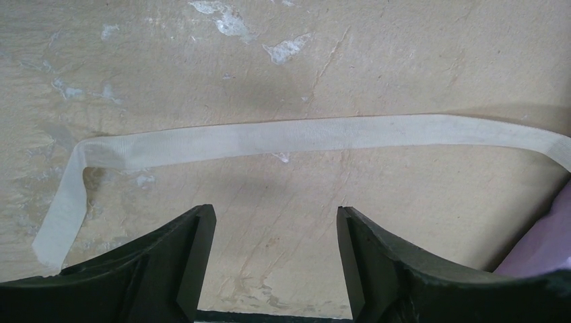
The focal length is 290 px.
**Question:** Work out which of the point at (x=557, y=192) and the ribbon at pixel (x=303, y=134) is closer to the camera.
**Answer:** ribbon at pixel (x=303, y=134)

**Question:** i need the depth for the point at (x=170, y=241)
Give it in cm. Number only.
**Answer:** 9.6

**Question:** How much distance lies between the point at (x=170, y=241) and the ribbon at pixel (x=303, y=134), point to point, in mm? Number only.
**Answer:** 136

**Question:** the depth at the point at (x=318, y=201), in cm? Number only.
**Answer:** 23.9

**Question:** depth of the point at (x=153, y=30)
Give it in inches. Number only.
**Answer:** 6.9

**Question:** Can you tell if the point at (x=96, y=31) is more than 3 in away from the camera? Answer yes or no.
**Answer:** yes

